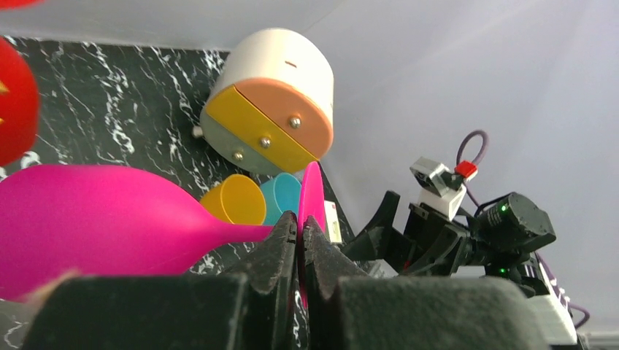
[INFO] depth of point 284,147: 23.5 inches
[INFO] point-to-point distance point 137,164–point 487,200: 31.3 inches
[INFO] range point 414,207 to point 532,276: 7.3 inches
[INFO] deeper of point 532,276 and point 274,20: Point 274,20
[INFO] nearest pick (point 414,207, point 128,36): Point 414,207
[INFO] depth reading for point 137,164: 20.5 inches
[INFO] viewer distance to point 487,200: 31.3 inches
